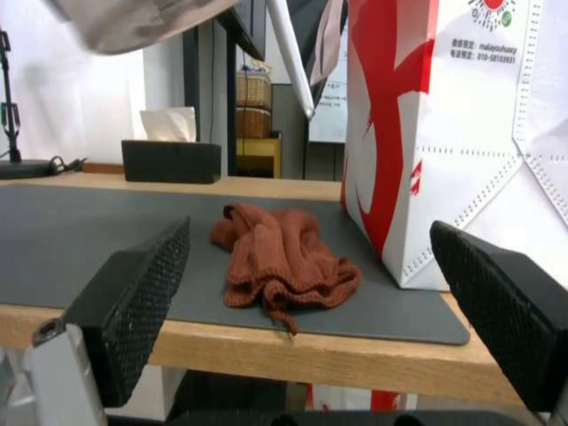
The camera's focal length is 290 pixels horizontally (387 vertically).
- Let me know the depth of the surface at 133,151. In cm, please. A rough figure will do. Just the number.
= 75
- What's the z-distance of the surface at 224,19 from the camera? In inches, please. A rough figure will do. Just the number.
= 42
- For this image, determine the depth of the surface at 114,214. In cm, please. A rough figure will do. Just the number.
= 49
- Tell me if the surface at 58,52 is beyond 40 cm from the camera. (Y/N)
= Y
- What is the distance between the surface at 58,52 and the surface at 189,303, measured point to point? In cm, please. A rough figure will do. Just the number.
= 97
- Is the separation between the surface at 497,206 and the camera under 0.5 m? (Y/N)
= Y
